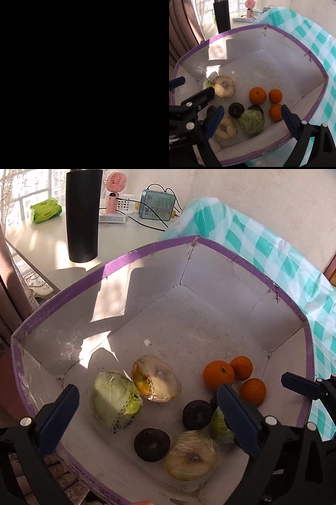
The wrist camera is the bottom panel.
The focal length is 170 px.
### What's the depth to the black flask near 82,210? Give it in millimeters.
208 mm

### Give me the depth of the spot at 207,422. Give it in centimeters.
18.8 cm

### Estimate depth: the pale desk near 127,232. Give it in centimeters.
42.6 cm

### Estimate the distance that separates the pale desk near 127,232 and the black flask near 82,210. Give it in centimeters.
23.7 cm

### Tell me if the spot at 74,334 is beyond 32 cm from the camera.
nope

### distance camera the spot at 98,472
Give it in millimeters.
86 mm

